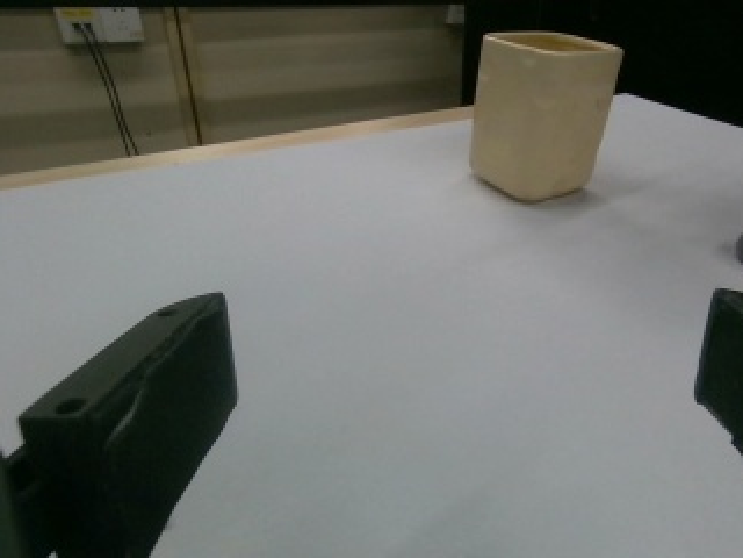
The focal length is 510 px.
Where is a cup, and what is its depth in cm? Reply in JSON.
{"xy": [544, 110], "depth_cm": 34.1}
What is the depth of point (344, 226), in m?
0.340
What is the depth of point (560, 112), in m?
0.344
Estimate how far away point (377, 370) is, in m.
0.230
